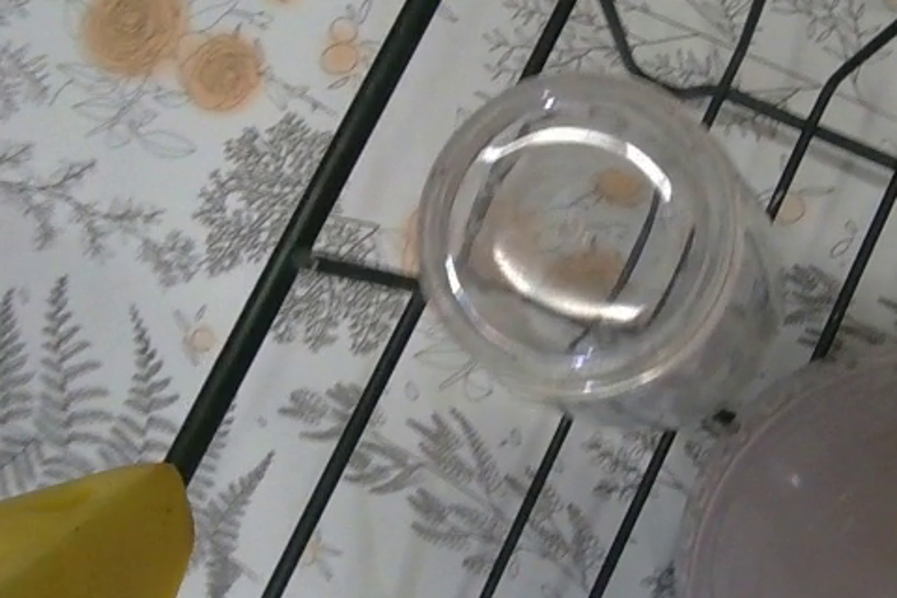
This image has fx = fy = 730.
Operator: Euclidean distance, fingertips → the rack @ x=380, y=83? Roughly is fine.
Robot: The Euclidean distance from the gripper fingertips to the rack @ x=380, y=83 is 0.07 meters.
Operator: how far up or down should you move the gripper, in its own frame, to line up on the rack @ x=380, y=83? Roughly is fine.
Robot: The gripper's vertical error to the rack @ x=380, y=83, expressed in its own frame, is 0.04 meters up.
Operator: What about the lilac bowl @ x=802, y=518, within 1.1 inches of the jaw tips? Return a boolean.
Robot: false
